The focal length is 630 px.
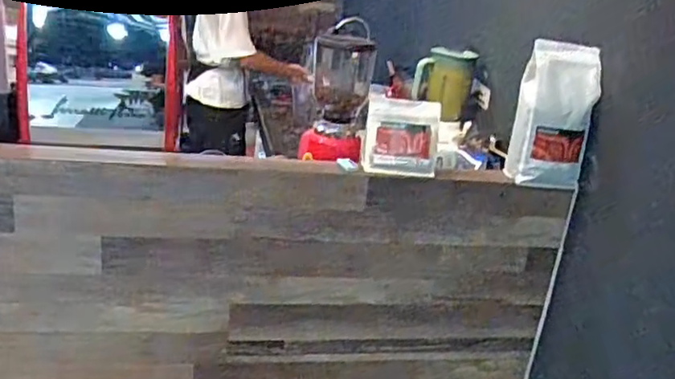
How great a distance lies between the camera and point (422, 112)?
4.348ft

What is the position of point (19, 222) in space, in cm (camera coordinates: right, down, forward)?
(-61.8, 6.3, 122.9)

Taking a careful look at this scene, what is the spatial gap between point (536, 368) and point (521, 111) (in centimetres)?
63.6

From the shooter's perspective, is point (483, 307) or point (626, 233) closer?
point (626, 233)

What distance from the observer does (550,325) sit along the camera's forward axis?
1502mm

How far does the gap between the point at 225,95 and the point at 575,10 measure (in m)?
1.633

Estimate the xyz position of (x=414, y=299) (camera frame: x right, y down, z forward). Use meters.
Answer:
(0.180, 0.258, 1.485)

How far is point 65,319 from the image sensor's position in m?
1.322

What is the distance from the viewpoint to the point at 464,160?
171.1 centimetres

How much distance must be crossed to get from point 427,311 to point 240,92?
159.8cm

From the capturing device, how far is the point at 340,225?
1.407m

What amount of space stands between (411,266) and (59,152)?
792 millimetres

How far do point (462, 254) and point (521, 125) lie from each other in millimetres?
321

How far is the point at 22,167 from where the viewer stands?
120.3cm

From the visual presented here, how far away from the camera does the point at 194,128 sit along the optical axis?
277.6 centimetres

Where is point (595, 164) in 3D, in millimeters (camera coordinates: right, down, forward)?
(577, -57, 1417)

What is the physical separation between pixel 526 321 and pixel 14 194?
1.165 metres

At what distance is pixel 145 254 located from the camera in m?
1.334

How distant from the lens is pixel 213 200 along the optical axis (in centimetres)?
133.7

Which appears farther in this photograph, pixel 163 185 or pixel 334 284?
pixel 334 284
